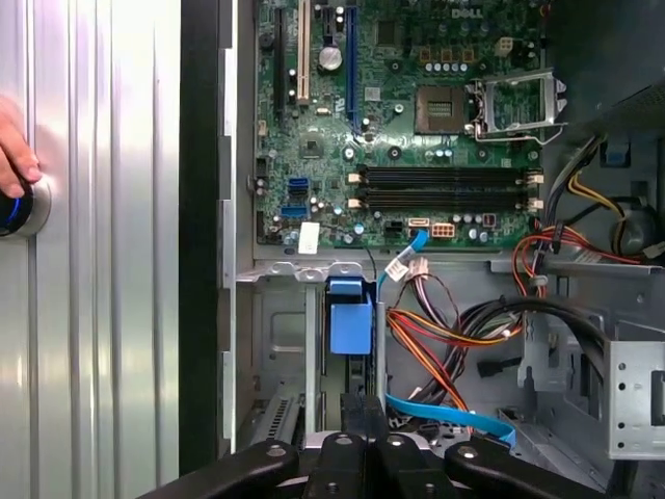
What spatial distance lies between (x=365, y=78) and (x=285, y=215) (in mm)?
138

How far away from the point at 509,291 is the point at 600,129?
148 millimetres

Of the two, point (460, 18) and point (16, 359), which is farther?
point (16, 359)

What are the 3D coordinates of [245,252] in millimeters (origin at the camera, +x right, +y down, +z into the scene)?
(-70, -2, 330)

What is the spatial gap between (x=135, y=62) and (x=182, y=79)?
22.8cm

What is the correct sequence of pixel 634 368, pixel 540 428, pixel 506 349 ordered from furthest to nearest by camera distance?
pixel 506 349, pixel 540 428, pixel 634 368

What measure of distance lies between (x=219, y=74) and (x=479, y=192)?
0.23m

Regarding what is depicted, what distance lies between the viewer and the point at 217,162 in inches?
7.97

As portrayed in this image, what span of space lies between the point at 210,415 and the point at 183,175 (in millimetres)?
118

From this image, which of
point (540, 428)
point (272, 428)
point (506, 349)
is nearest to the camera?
point (272, 428)

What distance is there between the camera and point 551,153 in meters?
0.36

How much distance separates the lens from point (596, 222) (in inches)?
14.18

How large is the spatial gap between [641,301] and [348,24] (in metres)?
0.30

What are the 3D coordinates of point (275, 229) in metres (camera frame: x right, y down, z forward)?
(-0.048, -0.022, 0.350)

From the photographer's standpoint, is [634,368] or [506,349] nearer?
[634,368]

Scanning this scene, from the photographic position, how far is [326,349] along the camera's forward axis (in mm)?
220

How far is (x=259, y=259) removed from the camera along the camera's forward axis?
362 millimetres

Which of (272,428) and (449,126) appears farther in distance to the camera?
(449,126)

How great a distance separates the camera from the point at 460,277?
0.36 meters

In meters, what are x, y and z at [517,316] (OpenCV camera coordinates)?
(0.154, 0.051, 0.340)

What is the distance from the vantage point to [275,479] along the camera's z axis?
3.92 inches

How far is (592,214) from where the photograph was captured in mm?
360

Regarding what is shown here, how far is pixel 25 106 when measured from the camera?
0.38 meters
